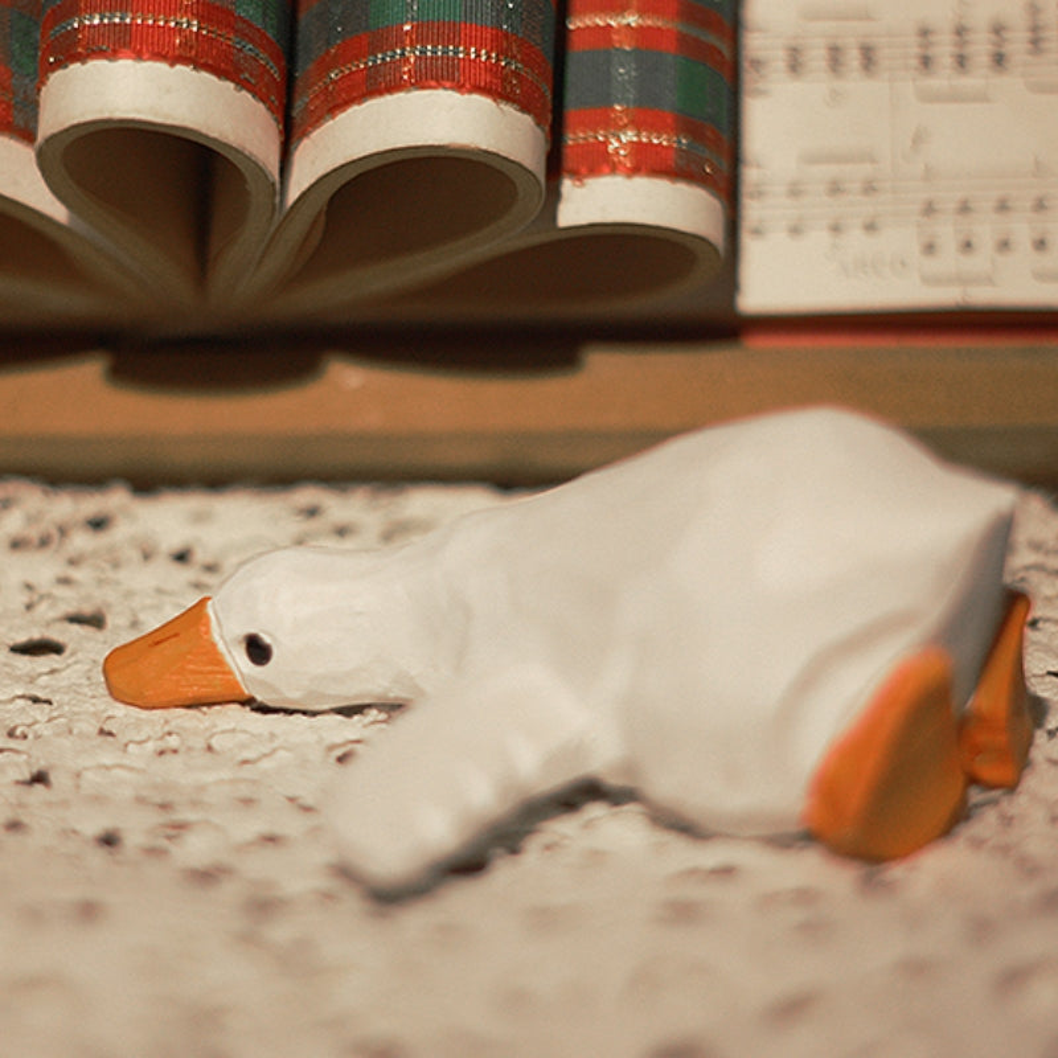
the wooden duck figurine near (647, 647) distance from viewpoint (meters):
0.151
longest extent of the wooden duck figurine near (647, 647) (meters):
0.095
